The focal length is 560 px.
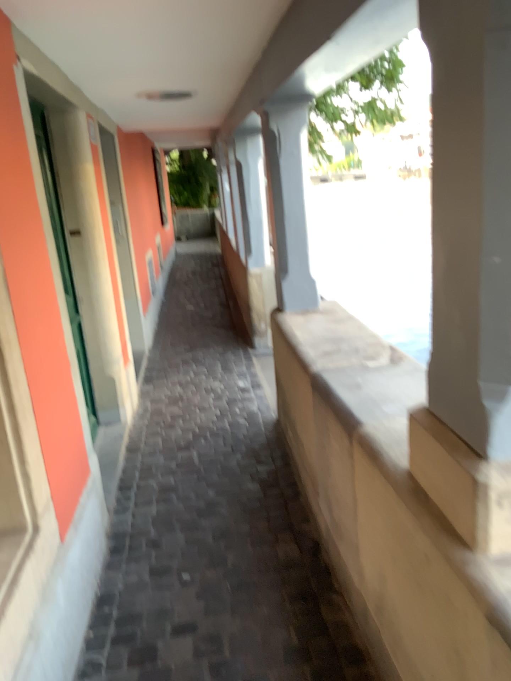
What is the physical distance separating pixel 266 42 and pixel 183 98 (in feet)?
4.12

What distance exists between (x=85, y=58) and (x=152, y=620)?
7.67ft

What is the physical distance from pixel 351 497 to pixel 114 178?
9.94 feet

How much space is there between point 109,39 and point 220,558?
2.15 m

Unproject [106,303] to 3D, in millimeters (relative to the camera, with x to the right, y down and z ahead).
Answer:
(-953, -224, 3576)

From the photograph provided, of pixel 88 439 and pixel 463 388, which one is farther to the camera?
pixel 88 439

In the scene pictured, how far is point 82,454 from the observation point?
225 cm

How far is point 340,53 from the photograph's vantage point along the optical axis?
5.91ft

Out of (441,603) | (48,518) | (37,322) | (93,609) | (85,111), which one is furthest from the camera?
(85,111)

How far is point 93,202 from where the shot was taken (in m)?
3.54

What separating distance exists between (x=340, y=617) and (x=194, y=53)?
242 centimetres

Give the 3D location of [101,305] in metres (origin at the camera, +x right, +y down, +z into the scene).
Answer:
(-0.98, -0.21, 3.55)

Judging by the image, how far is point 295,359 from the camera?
8.23ft

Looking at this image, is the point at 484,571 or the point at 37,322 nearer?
the point at 484,571

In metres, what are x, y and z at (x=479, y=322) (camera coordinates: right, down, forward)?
(0.42, -0.03, 1.05)

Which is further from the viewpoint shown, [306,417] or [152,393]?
[152,393]

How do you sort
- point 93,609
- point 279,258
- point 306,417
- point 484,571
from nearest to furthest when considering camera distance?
point 484,571
point 93,609
point 306,417
point 279,258

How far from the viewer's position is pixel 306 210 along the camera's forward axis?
11.9 ft

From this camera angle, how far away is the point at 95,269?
3.52 m

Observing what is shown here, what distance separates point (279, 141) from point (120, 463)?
199 centimetres

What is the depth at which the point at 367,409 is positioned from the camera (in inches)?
71.7

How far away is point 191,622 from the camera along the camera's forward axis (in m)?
1.97

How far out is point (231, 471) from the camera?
3.02 meters
